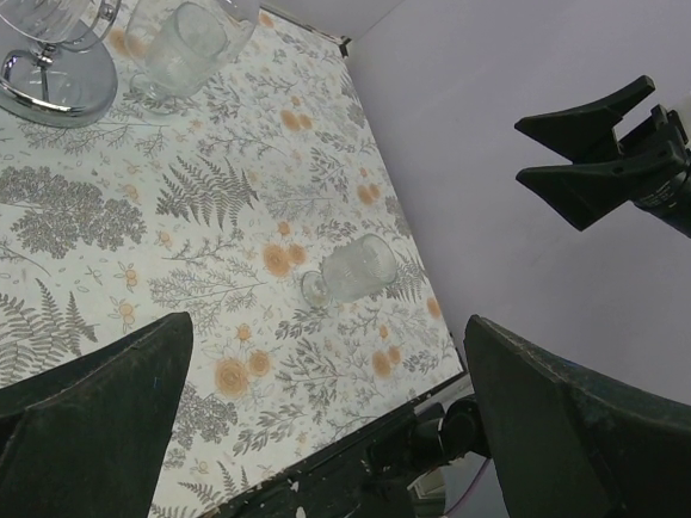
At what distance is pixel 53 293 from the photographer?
386 mm

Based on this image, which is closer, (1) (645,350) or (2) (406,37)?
(1) (645,350)

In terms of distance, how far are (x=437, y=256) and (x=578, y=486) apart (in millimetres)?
854

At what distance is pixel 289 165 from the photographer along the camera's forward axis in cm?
70.0

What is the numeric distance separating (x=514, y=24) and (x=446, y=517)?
806 millimetres

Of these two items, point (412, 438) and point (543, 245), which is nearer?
point (412, 438)

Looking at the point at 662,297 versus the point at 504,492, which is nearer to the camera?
the point at 504,492

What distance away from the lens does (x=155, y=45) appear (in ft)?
1.606

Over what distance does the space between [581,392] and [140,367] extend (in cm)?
9.3

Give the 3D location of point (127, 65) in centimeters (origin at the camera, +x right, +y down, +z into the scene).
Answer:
(-25.5, -22.7, 54.1)

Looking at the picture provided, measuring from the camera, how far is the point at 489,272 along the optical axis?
86.4 centimetres

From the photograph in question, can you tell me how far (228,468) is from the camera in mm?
441

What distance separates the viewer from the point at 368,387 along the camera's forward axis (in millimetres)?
637

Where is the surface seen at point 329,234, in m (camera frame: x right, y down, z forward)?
(-0.024, -0.037, 0.706)

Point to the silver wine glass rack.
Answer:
(32, 74)

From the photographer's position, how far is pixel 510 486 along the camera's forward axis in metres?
0.112

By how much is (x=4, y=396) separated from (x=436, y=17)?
100.3 cm

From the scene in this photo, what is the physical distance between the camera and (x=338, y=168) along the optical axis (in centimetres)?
79.5
